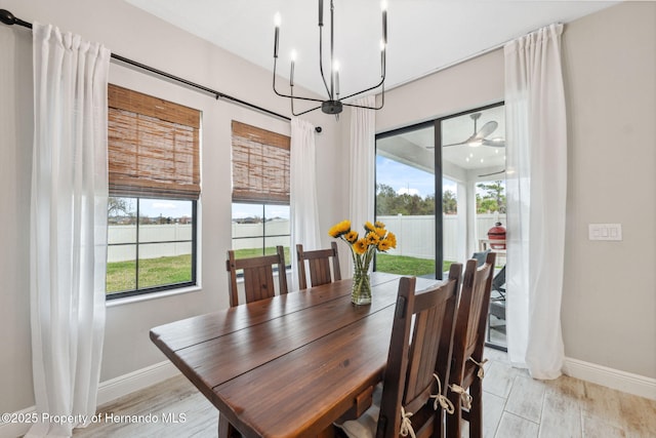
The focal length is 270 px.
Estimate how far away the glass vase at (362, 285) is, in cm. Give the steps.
Edge pixels: (360, 269), (360, 305)
True span ≈ 22.5 cm
Span in the image = 305 − 269 = 36 px
Depth = focal length × true span ÷ span in the image = 270 × 22.5 ÷ 36 = 168.8 cm
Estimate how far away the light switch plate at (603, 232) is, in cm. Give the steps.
Edge pixels: (588, 231), (622, 231)
True span ≈ 25.9 cm
Span in the image = 622 − 588 = 34 px
Depth = focal length × true span ÷ span in the image = 270 × 25.9 ÷ 34 = 205.7 cm
